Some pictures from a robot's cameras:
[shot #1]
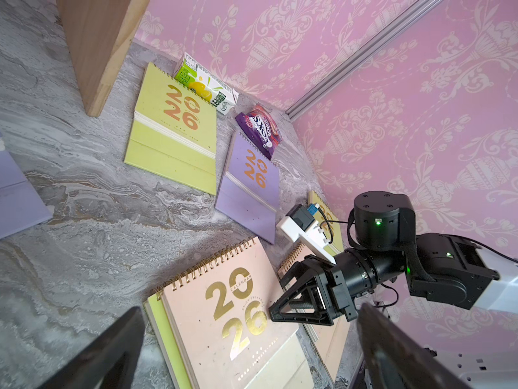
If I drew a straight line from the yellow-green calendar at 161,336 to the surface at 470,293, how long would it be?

0.358 m

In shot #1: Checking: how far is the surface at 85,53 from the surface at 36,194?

0.176 m

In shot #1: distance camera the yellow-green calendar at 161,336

0.228 m

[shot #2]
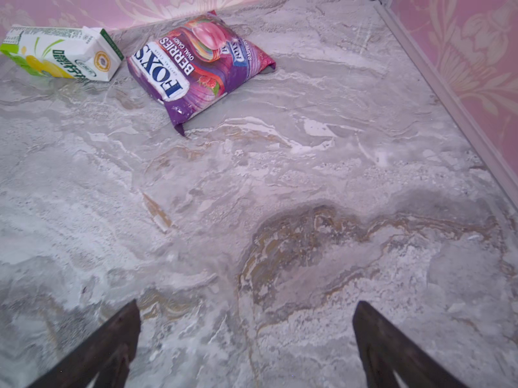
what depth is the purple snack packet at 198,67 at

0.245 m

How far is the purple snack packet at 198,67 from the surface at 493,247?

0.319 m

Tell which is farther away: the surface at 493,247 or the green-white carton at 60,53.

the green-white carton at 60,53

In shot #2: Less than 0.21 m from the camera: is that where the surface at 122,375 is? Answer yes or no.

yes

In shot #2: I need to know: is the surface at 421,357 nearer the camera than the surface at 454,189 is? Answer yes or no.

yes

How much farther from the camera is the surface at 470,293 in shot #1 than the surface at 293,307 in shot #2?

0.092 m

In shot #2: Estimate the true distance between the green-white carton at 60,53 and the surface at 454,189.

0.452 m

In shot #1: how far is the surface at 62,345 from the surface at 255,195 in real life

0.344 m

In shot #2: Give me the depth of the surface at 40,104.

0.271 m

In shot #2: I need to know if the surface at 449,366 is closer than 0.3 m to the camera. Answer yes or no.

yes

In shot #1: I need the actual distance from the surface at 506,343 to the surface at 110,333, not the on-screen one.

0.921 m

